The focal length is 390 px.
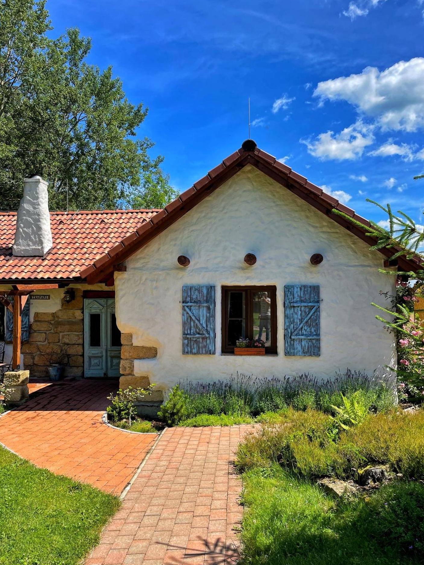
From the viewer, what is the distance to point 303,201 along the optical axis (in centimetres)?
756

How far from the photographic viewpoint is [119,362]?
10.2m

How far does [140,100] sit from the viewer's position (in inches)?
1021

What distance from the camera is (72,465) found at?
5.18 meters

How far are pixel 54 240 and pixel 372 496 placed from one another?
30.9 feet

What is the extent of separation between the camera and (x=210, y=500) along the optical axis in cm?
418

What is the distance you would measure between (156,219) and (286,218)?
2485 mm

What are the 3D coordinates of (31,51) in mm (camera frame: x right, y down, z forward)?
(-9618, -12303, 20957)

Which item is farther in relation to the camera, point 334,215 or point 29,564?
point 334,215

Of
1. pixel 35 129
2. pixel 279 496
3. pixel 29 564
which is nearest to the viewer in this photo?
pixel 29 564

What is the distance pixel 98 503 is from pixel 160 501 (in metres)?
0.66

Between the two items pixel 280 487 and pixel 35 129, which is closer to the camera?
pixel 280 487

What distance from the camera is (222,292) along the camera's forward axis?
25.7 ft

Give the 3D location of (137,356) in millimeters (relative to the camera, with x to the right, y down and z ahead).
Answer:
(-1458, 1451, 7682)

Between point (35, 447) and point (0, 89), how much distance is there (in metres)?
20.9

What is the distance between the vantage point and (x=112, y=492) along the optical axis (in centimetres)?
443

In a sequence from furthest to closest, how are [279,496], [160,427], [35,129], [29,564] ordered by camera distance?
[35,129] → [160,427] → [279,496] → [29,564]

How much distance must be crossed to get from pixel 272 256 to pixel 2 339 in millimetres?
7705

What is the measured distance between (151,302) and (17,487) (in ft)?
12.9

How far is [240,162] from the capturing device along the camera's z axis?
24.5ft

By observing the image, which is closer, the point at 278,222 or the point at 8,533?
the point at 8,533

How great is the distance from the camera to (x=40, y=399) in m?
8.37

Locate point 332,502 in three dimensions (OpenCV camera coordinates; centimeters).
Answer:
(119, 216, 384)
